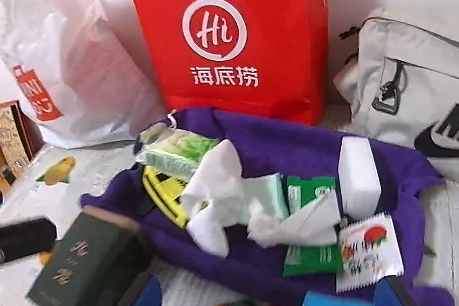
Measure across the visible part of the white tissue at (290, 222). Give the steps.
Physical size ~ 9.0 cm
Opposite edges: (248, 228), (339, 216)
Apparent size = sqrt((339 - 248)**2 + (228 - 216)**2) = 92 px
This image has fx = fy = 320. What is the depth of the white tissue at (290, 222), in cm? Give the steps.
Distance = focal length * physical size / apparent size = 320 * 9.0 / 92 = 31.3 cm
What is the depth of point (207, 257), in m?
0.28
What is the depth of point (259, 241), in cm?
30.7
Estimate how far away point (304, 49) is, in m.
0.33
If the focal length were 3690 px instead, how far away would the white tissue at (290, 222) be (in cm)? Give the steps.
Distance = focal length * physical size / apparent size = 3690 * 9.0 / 92 = 361.0 cm
